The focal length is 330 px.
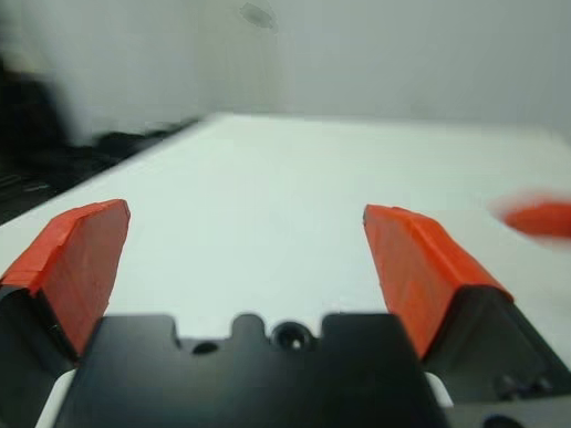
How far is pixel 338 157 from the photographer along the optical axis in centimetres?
70.9

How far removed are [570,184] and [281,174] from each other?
0.45 meters

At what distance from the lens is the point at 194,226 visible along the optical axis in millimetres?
488

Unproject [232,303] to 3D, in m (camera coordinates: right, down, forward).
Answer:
(-0.055, 0.094, 0.339)

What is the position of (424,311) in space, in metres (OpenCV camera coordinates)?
(0.036, 0.026, 0.090)

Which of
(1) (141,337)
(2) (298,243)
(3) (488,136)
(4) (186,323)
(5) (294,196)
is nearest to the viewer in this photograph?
(1) (141,337)

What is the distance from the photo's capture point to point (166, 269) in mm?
395

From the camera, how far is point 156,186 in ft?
2.07

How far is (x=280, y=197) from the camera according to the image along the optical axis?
557mm

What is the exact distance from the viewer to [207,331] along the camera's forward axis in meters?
0.31

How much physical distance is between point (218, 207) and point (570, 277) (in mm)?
439

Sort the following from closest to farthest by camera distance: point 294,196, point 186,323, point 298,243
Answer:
point 186,323 → point 298,243 → point 294,196

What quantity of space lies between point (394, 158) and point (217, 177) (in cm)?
34.5

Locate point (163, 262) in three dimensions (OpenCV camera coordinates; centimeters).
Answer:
(-15.6, 6.2, 40.8)

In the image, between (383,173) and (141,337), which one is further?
(383,173)

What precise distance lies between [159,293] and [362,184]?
381 millimetres

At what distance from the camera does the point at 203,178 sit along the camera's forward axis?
65.4 cm

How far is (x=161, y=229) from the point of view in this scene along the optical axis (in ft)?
1.58

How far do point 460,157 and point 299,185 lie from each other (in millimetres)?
310

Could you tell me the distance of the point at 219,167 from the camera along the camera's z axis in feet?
2.31

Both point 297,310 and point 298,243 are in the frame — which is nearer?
point 297,310

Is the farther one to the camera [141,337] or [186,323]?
[186,323]

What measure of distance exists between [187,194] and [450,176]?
0.45 m
